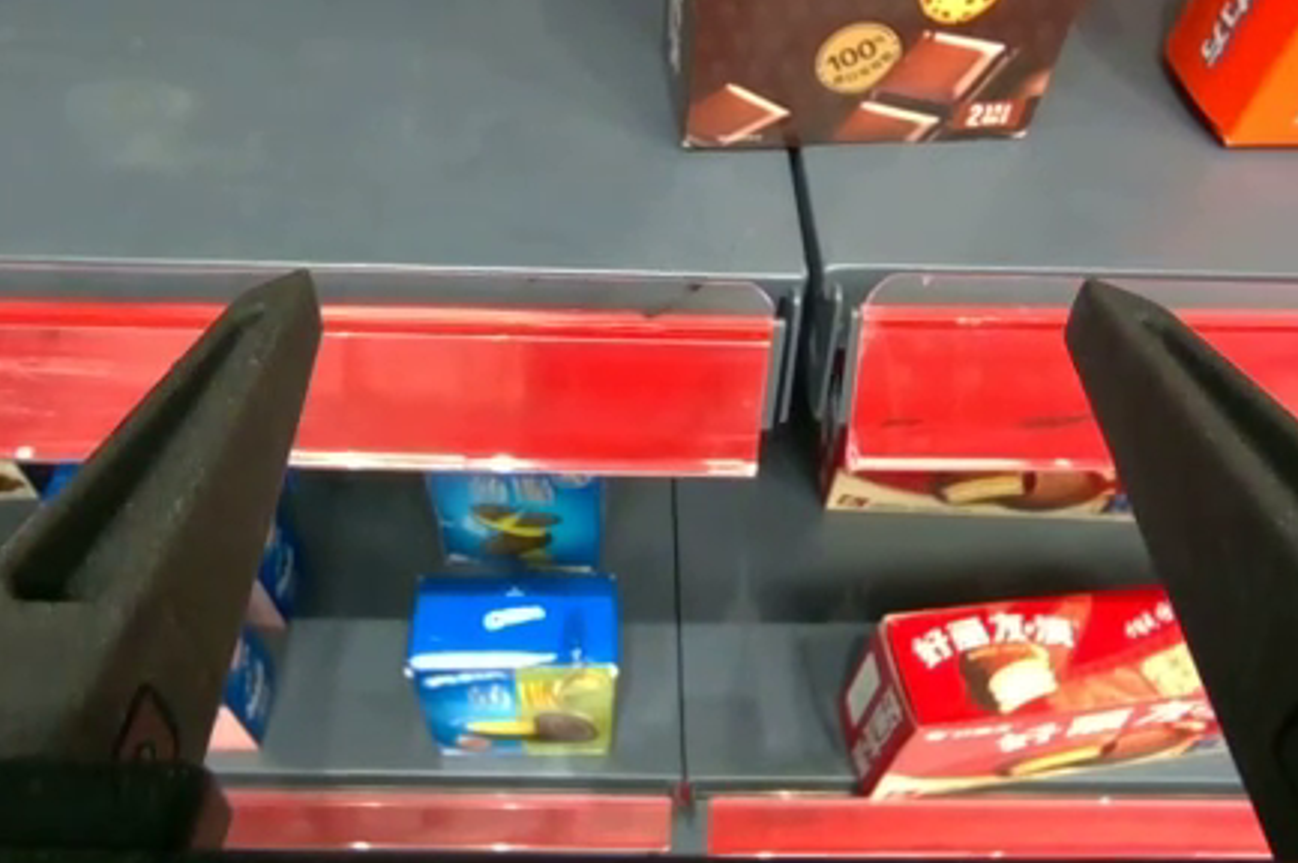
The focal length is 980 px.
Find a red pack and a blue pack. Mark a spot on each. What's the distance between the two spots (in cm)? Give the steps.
Red pack: at (1011, 687), depth ~ 47.5 cm
Blue pack: at (511, 636), depth ~ 46.9 cm
Offset in the image plane ~ 24.5 cm
Depth offset = 47.5 - 46.9 = 0.6 cm
Distance = sqrt(offset in the image plane**2 + depth offset**2) = sqrt(24.5**2 + 0.6**2) = 24.5 cm
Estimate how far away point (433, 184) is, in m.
0.241
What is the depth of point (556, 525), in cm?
57.6
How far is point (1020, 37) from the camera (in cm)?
23.0
